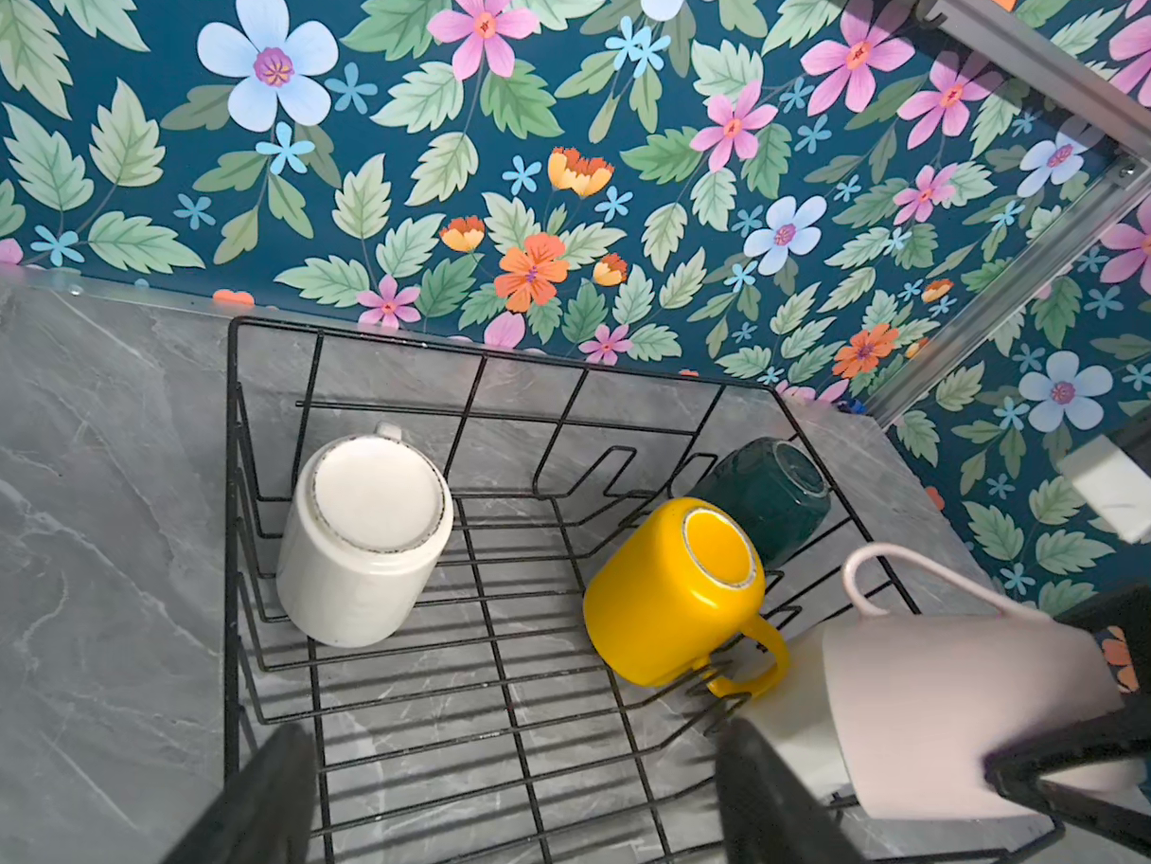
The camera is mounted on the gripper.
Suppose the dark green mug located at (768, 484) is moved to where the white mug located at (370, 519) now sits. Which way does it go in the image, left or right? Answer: Left.
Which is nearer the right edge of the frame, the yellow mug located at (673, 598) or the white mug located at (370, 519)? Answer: The yellow mug.
